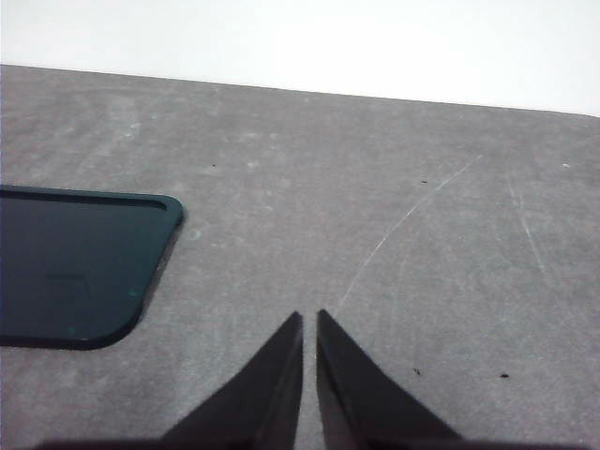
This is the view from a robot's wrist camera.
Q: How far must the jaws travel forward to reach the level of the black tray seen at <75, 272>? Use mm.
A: roughly 157mm
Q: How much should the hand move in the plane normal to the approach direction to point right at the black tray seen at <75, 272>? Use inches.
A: left 6.3in; down 2.5in
